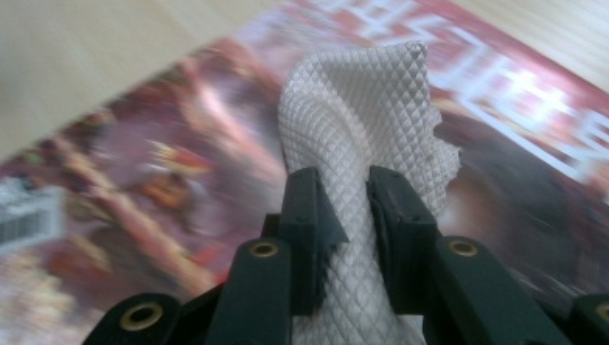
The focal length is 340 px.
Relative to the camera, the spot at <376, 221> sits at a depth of 8.1 centimetres.
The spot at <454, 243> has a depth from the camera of 6.8 centimetres.
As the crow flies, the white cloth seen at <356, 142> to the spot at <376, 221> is 2.6 centimetres.
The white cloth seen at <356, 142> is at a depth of 9.7 centimetres.
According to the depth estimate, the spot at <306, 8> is 16.9 centimetres from the camera.
